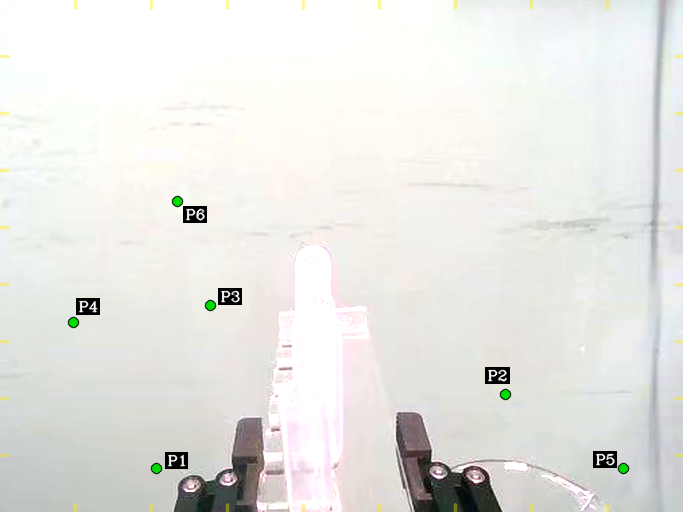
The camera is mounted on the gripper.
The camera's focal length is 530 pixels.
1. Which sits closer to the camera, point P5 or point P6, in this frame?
point P6
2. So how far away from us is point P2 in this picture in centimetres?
68.8 cm
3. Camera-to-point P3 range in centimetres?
61.9 cm
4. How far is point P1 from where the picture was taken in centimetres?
69.4 cm
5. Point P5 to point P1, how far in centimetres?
63.4 cm
